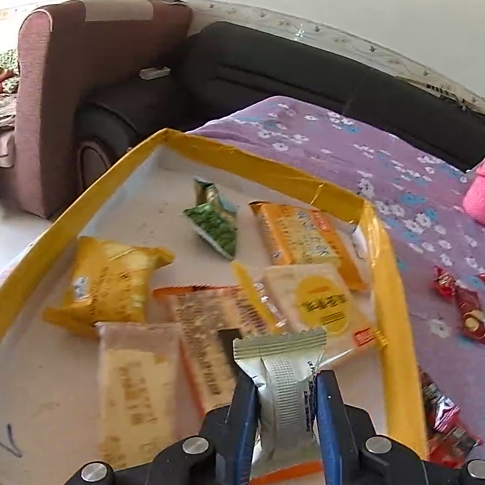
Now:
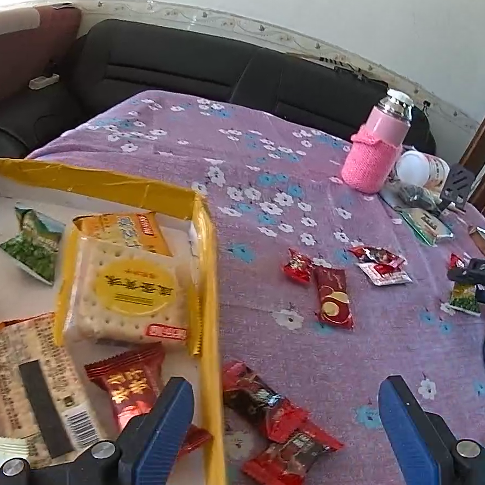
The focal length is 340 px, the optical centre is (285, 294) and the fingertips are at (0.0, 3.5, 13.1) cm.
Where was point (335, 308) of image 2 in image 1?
[475, 324]
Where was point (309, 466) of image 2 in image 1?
[466, 454]
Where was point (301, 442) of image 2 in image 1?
[458, 435]
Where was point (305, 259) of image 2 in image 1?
[451, 277]
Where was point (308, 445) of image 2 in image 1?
[464, 438]
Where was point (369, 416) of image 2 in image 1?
out of view
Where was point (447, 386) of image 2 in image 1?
out of view
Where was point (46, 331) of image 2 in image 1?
[244, 302]
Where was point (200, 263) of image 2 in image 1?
[371, 267]
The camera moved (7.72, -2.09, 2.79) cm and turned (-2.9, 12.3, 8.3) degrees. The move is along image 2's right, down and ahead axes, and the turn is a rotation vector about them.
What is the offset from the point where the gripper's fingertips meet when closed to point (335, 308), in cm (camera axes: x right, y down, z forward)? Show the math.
Same point in image 1: (475, 324)
Lens distortion: too large to triangulate
Depth by eye ≈ 30.6 cm
Right of the camera = (x - centre x) × depth / focal length = (335 - 285) × 30.6 / 340 = 4.5 cm
Down from the camera = (y - centre y) × depth / focal length = (308 - 294) × 30.6 / 340 = 1.3 cm
Offset = (right, down, depth) - fingertips = (4.5, 1.3, 30.6) - (0.0, 3.5, 13.1) = (4.5, -2.2, 17.5) cm
Between the fingers? no
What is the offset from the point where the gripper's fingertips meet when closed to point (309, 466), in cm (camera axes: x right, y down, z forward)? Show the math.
Same point in image 1: (466, 454)
Lens distortion: too large to triangulate
Depth by eye ≈ 18.5 cm
Right of the camera ≈ 1.4 cm
Down from the camera ≈ 10.3 cm
Offset = (right, down, depth) - fingertips = (1.4, 10.3, 18.5) - (0.0, 3.5, 13.1) = (1.4, 6.8, 5.4) cm
Between the fingers? no
